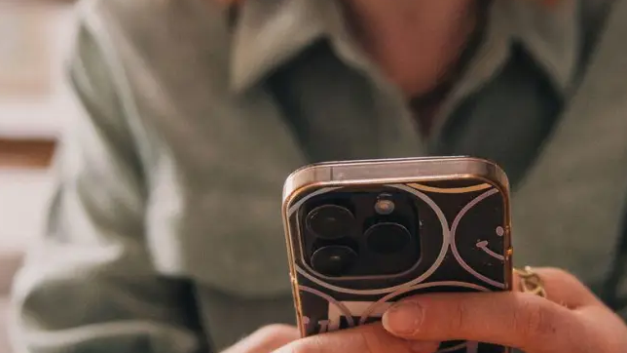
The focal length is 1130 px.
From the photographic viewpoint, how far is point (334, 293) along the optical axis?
1.70 ft

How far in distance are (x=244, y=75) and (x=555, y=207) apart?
244mm

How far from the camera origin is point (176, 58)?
0.86m

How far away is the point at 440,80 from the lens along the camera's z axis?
0.90 meters

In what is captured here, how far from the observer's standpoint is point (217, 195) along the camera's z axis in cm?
81

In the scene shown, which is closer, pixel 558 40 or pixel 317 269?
pixel 317 269

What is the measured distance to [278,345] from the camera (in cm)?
61

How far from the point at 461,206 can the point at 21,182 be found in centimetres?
333

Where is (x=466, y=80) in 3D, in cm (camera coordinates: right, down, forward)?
(11, -7, 84)

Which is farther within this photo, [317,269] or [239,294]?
[239,294]

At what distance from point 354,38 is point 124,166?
20 centimetres

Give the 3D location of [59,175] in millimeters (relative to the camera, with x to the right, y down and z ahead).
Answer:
(-194, 0, 906)

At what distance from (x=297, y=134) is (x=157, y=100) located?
0.35 ft

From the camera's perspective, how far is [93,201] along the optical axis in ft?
2.80

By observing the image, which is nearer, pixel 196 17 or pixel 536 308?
pixel 536 308

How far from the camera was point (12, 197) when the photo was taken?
3647 millimetres

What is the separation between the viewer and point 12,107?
11.9 feet

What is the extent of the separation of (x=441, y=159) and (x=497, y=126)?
0.38 m

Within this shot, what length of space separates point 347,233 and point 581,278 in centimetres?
36

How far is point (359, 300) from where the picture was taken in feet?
1.71

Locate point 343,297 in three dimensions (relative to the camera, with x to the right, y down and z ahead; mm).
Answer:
(14, 56, 521)
